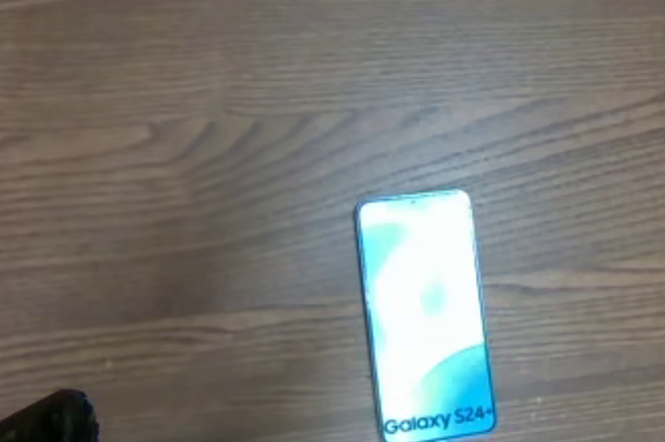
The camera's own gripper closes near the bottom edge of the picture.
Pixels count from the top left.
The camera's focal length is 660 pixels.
**How far does the hand have to reach forward to get level with the phone? A rough figure will do.**
29 centimetres

